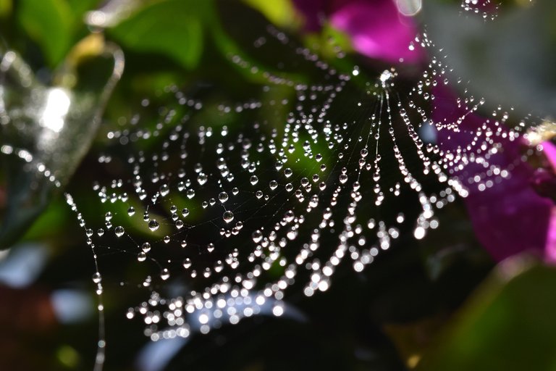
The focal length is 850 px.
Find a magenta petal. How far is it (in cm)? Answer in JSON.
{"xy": [504, 200], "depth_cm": 14.9}
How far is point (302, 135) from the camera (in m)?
0.186
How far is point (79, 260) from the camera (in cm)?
18.7
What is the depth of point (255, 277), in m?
0.176
